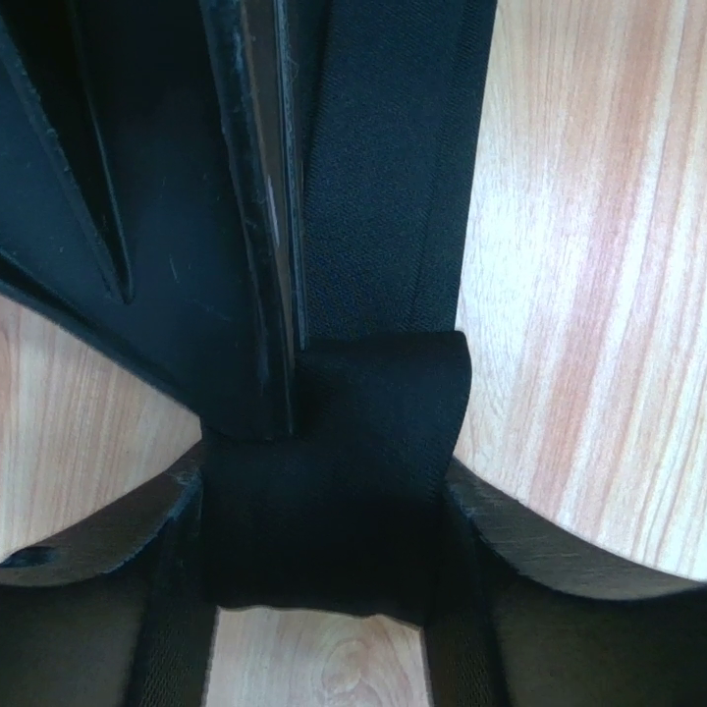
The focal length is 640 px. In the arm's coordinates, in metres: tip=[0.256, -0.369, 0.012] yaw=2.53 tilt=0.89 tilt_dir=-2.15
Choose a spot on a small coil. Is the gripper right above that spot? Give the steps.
Small coil: pixel (336, 442)
Going straight down, the gripper lands at: (320, 440)
Error right in the image ≈ 0.004 m
Error up in the image ≈ 0.003 m
Image right, in the arm's axes = (cos(yaw), sin(yaw)) = (cos(2.53), sin(2.53)) = (-0.819, 0.574)
Image up, in the arm's axes = (-sin(yaw), cos(yaw)) = (-0.574, -0.819)
Move = error right × image right + error up × image up = 0.004 × (-0.819, 0.574) + 0.003 × (-0.574, -0.819) = (-0.005, 0.000) m
Goal = tip + move = (0.256, -0.369) + (-0.005, 0.000) = (0.251, -0.369) m
Length of the move = √((-0.005)² + 0.000²) = 0.005 m
Lined up (within 0.02 m)? 0.005 < 0.02, so yes
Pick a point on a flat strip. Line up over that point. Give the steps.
Flat strip: pixel (394, 178)
Going straight down, the gripper lands at: (320, 440)
Error right in the image ≈ 0.017 m
Error up in the image ≈ 0.062 m
Image right, in the arm's axes = (cos(yaw), sin(yaw)) = (cos(2.53), sin(2.53)) = (-0.819, 0.574)
Image up, in the arm's axes = (-sin(yaw), cos(yaw)) = (-0.574, -0.819)
Move = error right × image right + error up × image up = 0.017 × (-0.819, 0.574) + 0.062 × (-0.574, -0.819) = (-0.050, -0.041) m
Goal = tip + move = (0.256, -0.369) + (-0.050, -0.041) = (0.206, -0.410) m
Length of the move = √((-0.050)² + (-0.041)²) = 0.065 m
Lined up already (within 0.02 m)? 0.065 ≥ 0.02, so no
